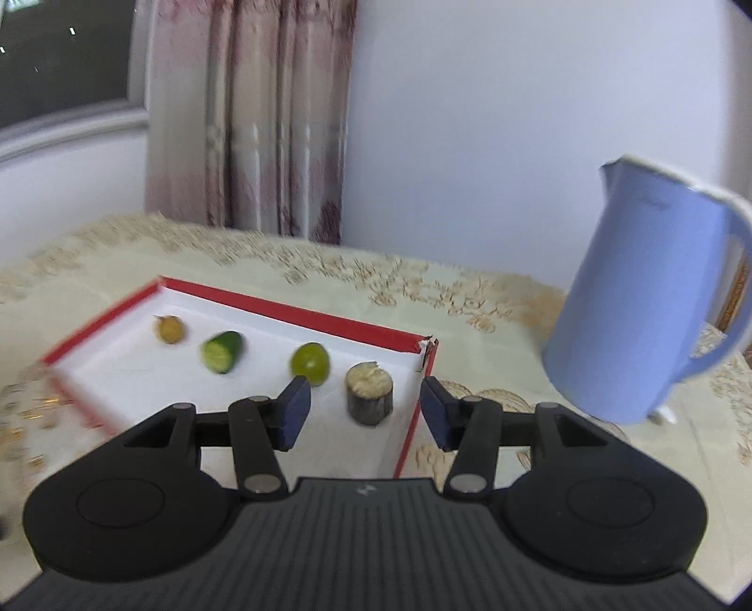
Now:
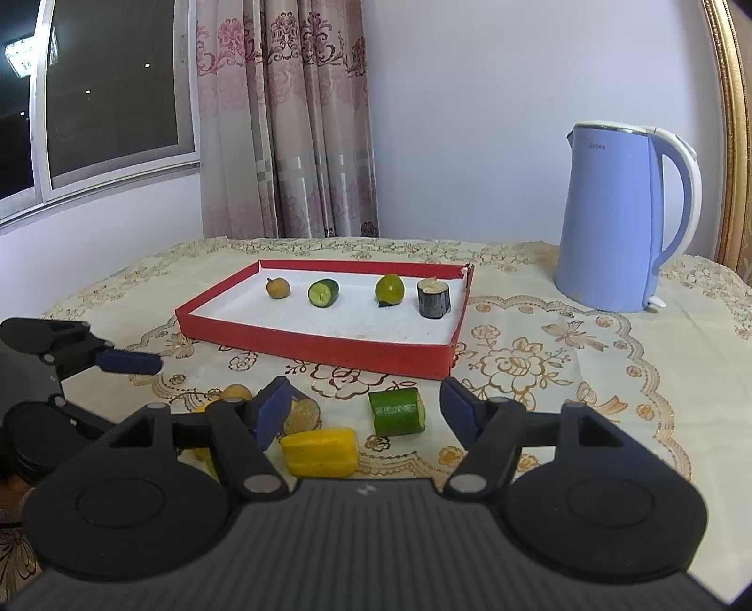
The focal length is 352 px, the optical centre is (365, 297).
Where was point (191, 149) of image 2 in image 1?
[141, 106]
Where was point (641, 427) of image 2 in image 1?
out of view
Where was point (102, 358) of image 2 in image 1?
out of view
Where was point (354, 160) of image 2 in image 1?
[322, 134]
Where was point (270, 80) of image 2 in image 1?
[236, 35]
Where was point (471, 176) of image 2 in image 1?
[453, 170]
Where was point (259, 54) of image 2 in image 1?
[228, 3]
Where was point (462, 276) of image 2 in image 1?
[418, 351]
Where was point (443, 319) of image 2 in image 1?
[379, 430]
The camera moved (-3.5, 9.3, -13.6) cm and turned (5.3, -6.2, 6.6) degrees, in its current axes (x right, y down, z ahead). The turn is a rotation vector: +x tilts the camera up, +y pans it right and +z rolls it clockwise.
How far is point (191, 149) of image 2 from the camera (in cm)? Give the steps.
Same point in image 1: (141, 106)
Lens distortion: too large to triangulate
Estimated depth ≈ 102.2 cm
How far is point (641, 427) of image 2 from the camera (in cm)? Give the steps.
Same point in image 1: out of view, so can't triangulate
Estimated depth ≈ 19.3 cm
